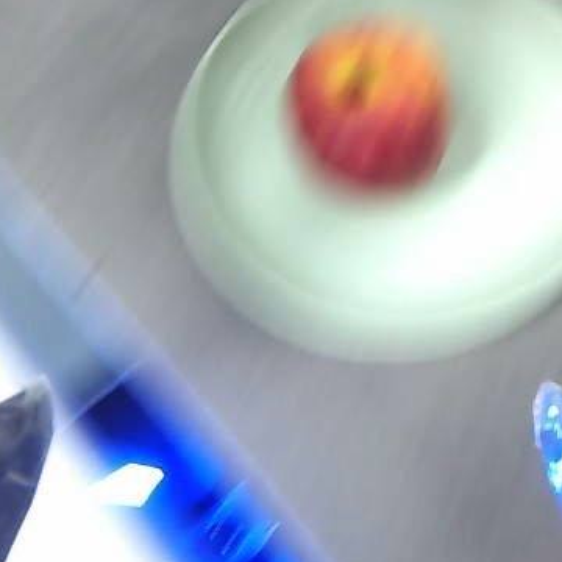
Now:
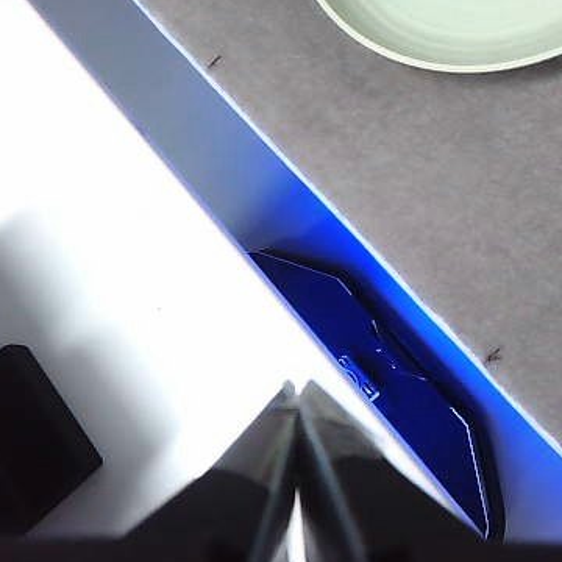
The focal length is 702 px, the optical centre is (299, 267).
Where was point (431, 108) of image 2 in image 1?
[331, 353]
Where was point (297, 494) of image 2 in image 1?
on the gripper
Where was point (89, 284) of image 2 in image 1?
out of view
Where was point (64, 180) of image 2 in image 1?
out of view
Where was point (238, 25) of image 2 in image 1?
[122, 232]
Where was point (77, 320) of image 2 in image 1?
out of view
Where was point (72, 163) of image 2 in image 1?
out of view
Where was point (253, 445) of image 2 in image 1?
on the gripper
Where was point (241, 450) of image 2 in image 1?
on the gripper
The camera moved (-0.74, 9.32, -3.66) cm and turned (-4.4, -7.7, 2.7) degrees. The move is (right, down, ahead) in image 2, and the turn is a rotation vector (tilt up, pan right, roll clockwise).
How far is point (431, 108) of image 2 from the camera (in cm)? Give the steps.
Match in image 1: (331, 353)
Lens distortion: small
With the camera's turn undone = (331, 353) rotated by (4.4, 7.7, -2.7) degrees = (429, 296)
Parallax in y = 296 - 108 = 188 px
Pixels from centre = 296 - 267 = 29 px
Depth = (focal length * move down - pixels from centre * move ahead) / parallax = (702 * 9.32 - 29 * (-3.66)) / 188 = (6542.64 - (-106.14)) / 188 = 6648.78 / 188 = 35.4 cm
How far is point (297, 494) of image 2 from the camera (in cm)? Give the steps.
Match in image 1: it moves with the camera, so can't triangulate
Estimated depth: about 11.8 cm
